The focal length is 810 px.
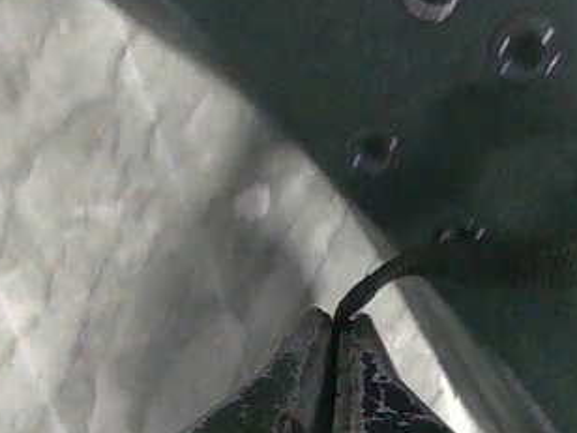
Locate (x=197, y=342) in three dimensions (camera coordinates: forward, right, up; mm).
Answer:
(154, -17, -24)

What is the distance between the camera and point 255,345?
159 mm

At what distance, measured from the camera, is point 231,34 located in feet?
0.383

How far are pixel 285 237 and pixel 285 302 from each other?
0.043 ft

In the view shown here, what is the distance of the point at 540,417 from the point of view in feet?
0.483

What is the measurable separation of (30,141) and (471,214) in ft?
0.240

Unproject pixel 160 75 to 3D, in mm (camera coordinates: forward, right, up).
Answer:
(148, -22, 25)

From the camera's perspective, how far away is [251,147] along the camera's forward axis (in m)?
0.157

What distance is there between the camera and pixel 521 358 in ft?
0.459

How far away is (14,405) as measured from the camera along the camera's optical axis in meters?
0.140

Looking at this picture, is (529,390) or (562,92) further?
(529,390)

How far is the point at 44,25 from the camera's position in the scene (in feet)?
0.455

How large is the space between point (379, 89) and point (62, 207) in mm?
59

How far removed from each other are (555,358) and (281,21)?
0.243ft

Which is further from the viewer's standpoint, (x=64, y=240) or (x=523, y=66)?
(x=64, y=240)

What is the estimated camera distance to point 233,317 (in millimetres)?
157
